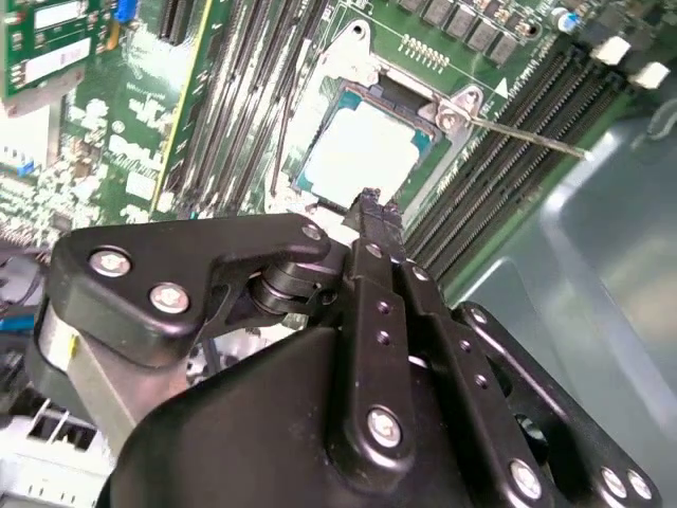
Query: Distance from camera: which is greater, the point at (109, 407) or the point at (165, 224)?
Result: the point at (165, 224)
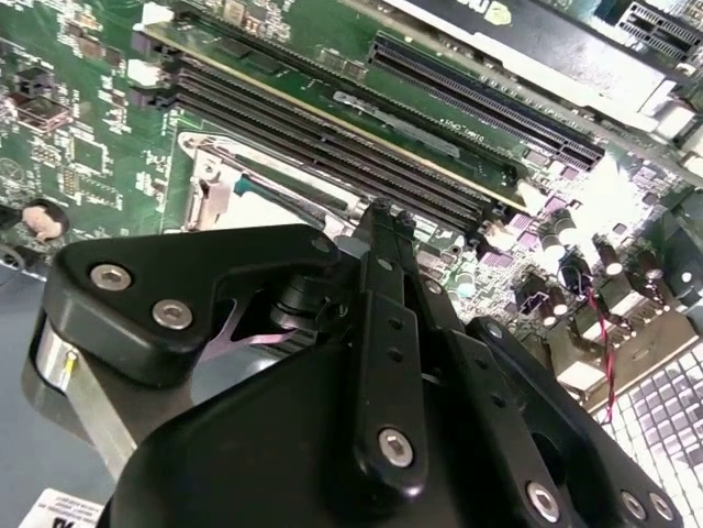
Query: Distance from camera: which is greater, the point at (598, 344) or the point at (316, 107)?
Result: the point at (598, 344)
